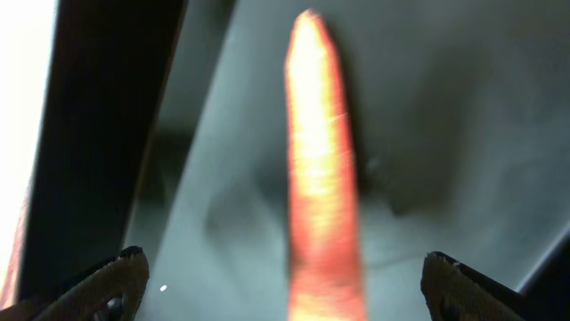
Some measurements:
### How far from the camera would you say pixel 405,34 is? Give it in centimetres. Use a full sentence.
Seen from the camera, pixel 405,34 lies at a depth of 9.9 centimetres.

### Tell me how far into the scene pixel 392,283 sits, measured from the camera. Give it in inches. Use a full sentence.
Measured from the camera, pixel 392,283 is 5.0 inches away.

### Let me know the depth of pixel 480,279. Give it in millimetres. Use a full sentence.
Pixel 480,279 lies at roughly 72 millimetres from the camera.

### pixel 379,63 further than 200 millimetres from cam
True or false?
false

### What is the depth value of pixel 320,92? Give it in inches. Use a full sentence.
Relative to the camera, pixel 320,92 sits at a depth of 3.9 inches.

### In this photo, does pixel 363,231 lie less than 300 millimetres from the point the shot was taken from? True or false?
true

